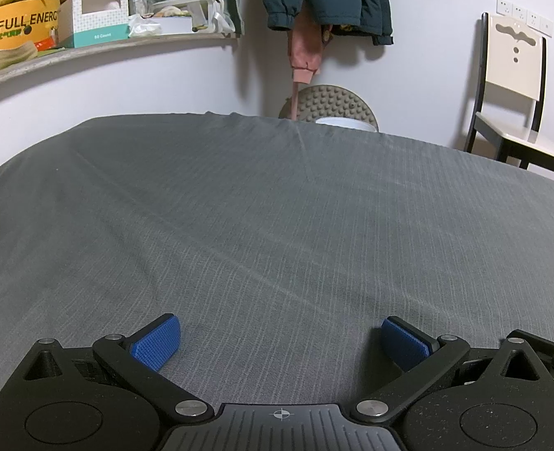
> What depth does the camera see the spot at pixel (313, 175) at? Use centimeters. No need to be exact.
27 centimeters.
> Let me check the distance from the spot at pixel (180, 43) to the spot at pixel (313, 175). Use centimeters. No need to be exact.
75 centimeters.
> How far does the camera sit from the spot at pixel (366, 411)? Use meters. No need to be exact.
0.06 meters.
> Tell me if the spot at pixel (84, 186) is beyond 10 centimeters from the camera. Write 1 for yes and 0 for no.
1
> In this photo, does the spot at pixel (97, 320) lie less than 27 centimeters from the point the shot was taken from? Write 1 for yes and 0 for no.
1
